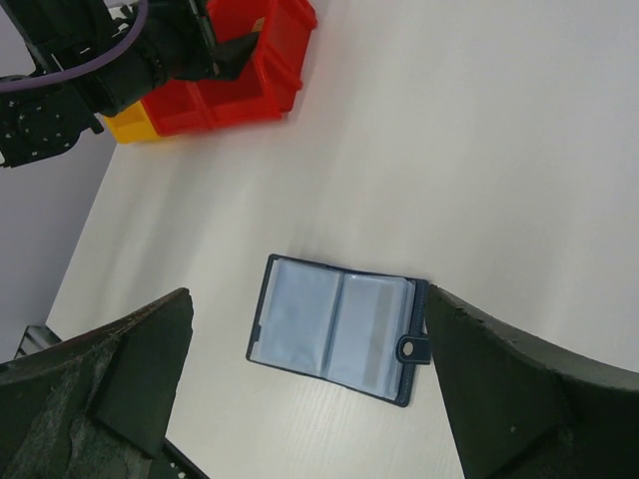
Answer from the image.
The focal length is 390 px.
With the gripper as reference, the card holder at 331,323 sits to the right.
To be level with the card holder at 331,323, the gripper must still advance 91 millimeters.
